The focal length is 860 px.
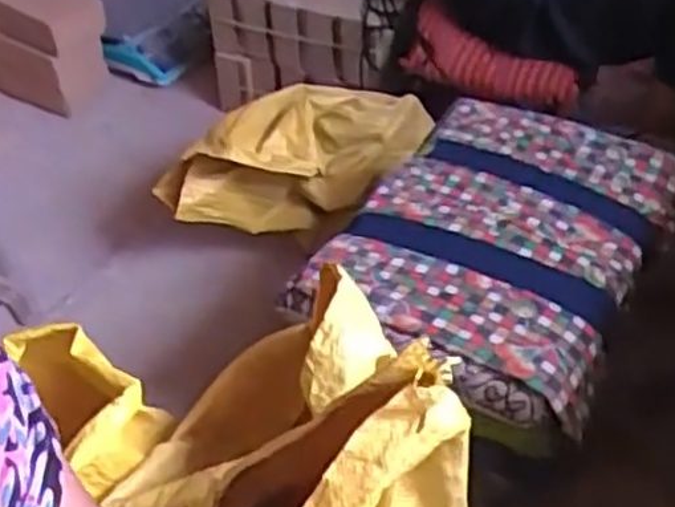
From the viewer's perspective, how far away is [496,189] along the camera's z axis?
3.320 ft

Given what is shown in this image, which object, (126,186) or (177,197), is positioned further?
(126,186)

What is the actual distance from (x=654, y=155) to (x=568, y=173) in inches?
4.08

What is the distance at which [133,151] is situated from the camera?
5.418 feet

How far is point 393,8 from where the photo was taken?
147.8 centimetres

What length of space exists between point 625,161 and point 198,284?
70.8 centimetres

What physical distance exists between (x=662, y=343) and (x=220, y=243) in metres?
0.719

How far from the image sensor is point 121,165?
64.94 inches

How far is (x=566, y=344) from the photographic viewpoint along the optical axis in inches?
32.76

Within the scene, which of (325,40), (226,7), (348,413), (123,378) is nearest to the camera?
(348,413)

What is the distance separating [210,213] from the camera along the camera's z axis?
1293mm

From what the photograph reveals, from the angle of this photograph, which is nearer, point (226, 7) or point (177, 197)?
point (177, 197)

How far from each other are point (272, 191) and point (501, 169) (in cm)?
42.7

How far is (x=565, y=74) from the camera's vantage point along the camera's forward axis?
54.59 inches

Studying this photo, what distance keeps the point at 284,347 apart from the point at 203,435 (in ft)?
0.348

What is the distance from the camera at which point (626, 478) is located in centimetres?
97.5

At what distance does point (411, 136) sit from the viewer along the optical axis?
55.61 inches

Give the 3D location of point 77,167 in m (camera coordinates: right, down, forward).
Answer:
(-0.524, -0.172, 1.747)

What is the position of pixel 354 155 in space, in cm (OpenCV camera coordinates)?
(2.8, -15.9, 141.6)

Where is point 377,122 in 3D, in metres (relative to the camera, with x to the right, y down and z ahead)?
(0.064, -0.210, 1.399)

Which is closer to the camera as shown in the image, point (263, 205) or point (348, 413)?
point (348, 413)

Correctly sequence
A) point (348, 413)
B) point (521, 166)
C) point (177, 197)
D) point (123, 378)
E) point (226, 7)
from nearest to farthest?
point (348, 413), point (123, 378), point (521, 166), point (177, 197), point (226, 7)

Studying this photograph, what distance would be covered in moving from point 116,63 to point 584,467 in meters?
1.330
